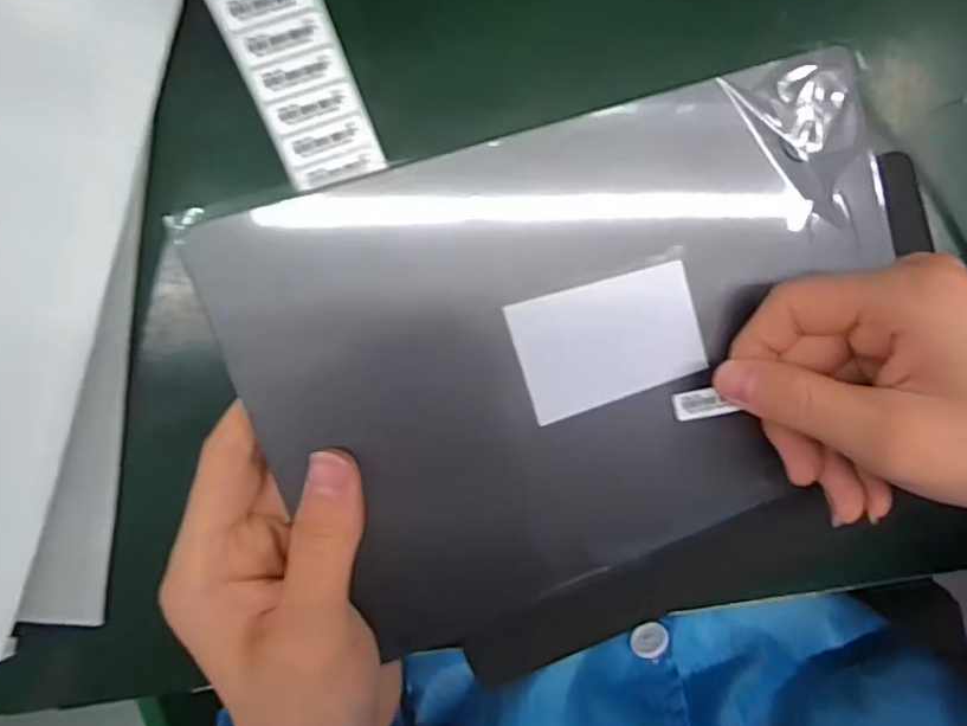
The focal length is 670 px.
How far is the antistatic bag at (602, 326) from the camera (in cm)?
26.3
